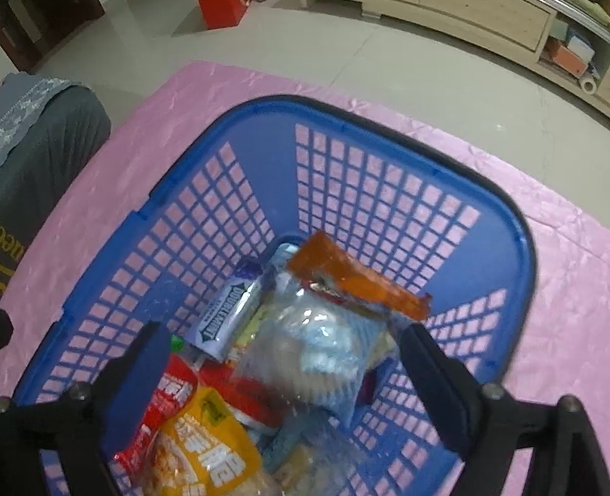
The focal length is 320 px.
Determine the distance from the orange packet @ (x=356, y=278) to the blue basket @ (x=524, y=250). Answer in a sentence.
Taking depth into account, the orange packet @ (x=356, y=278) and the blue basket @ (x=524, y=250) are 105 mm apart.
Need to know the nearer one: the blue basket @ (x=524, y=250) or the blue-white wrapper @ (x=230, y=309). Answer in a sentence.
In this photo, of the blue basket @ (x=524, y=250) and the blue-white wrapper @ (x=230, y=309), the one closer to the camera is the blue basket.
Could you work out the distance between the yellow snack bag @ (x=201, y=461) and the red packet @ (x=168, y=399)? Answer in a sentence.
As the crow flies, the yellow snack bag @ (x=201, y=461) to the red packet @ (x=168, y=399) is 45 mm.
Tell me how far into the scene point (x=222, y=39) sits, measured from the camera. Answer in a sentence.
Seen from the camera, point (x=222, y=39) lies at a depth of 1161 mm.
If you measured from the camera, would point (x=436, y=52) or the orange packet @ (x=356, y=278) be closer? Answer in a sentence.
When point (x=436, y=52) and the orange packet @ (x=356, y=278) are compared by distance to the camera, the closer is the orange packet @ (x=356, y=278).
What is the depth value of the yellow snack bag @ (x=201, y=461)? Answer in a sentence.
Measured from the camera, the yellow snack bag @ (x=201, y=461) is 137 mm away.
How far off is the red packet @ (x=168, y=399) from whoever took this picture? Answer in a sentence.
In this image, the depth of the red packet @ (x=168, y=399) is roughly 163 mm.
